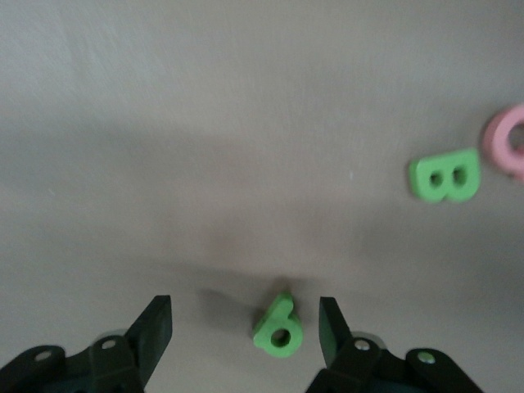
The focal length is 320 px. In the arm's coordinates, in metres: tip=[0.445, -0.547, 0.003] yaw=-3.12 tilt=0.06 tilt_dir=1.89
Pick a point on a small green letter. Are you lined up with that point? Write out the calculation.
Small green letter: at (278, 327)
Spot straight below the gripper: (245, 310)
Gap right in the picture ≈ 0.017 m
Gap up in the picture ≈ -0.004 m
Picture right, in the arm's axes = (cos(yaw), sin(yaw)) = (cos(-3.12), sin(-3.12)) = (-1.000, -0.022)
Picture up, in the arm's axes = (-sin(yaw), cos(yaw)) = (0.022, -1.000)
Move = gap right * picture right + gap up * picture up = 0.017 * (-1.000, -0.022) + (-0.004) * (0.022, -1.000) = (-0.017, 0.004) m
Target = tip + move = (0.445, -0.547) + (-0.017, 0.004) = (0.428, -0.543) m
Distance to move = sqrt((-0.017)^2 + 0.004^2) = 0.017 m
Lined up (within 0.02 m)? 0.017 < 0.02, so yes
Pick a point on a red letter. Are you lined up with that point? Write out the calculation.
Red letter: at (508, 151)
Spot straight below the gripper: (245, 310)
Gap right in the picture ≈ 0.131 m
Gap up in the picture ≈ 0.084 m
Picture right, in the arm's axes = (cos(yaw), sin(yaw)) = (cos(-3.12), sin(-3.12)) = (-1.000, -0.022)
Picture up, in the arm's axes = (-sin(yaw), cos(yaw)) = (0.022, -1.000)
Move = gap right * picture right + gap up * picture up = 0.131 * (-1.000, -0.022) + 0.084 * (0.022, -1.000) = (-0.129, -0.087) m
Target = tip + move = (0.445, -0.547) + (-0.129, -0.087) = (0.316, -0.634) m
Distance to move = sqrt((-0.129)^2 + (-0.087)^2) = 0.156 m
Lined up (within 0.02 m)? 0.156 >= 0.02, so no
